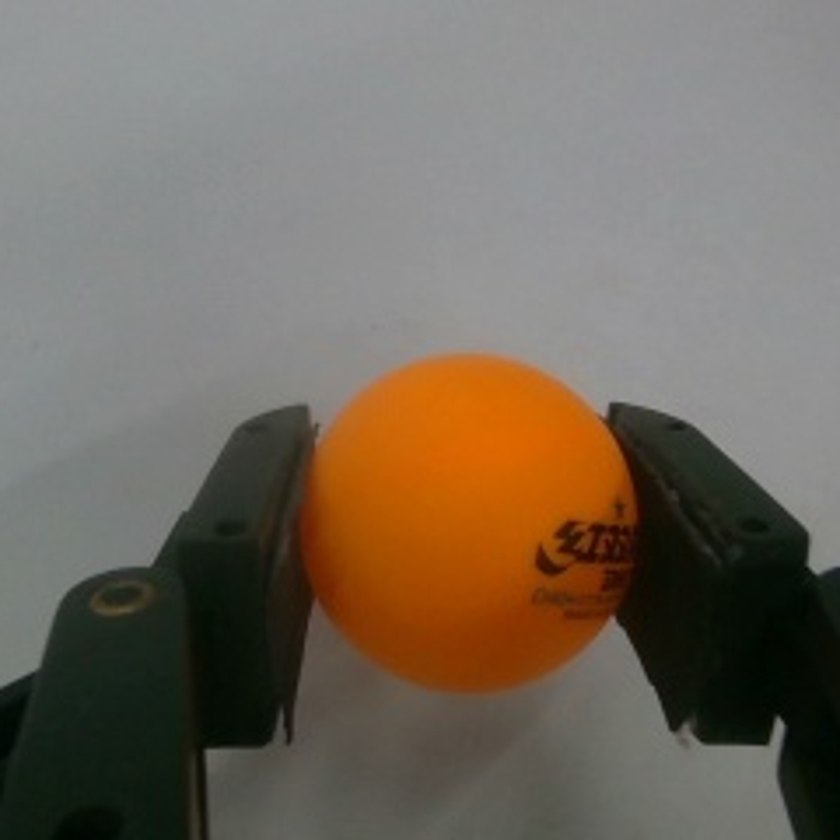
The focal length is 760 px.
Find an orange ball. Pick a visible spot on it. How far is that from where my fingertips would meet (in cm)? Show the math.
Where the fingertips would meet: pixel (450, 470), depth ≈ 11.4 cm
Orange ball: pixel (470, 505), depth ≈ 6.7 cm
Ahead = object depth - fingertip depth = 6.7 - 11.4 = -4.7 cm
Right of the fingertips ≈ -0.2 cm
Down from the fingertips ≈ 0.0 cm
Distance = sqrt(ahead^2 + right^2 + down^2) = sqrt((-4.7)^2 + (-0.2)^2 + 0.0^2) = 4.7 cm
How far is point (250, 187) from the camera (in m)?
0.159
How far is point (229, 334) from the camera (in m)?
0.143
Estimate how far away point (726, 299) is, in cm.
16.8
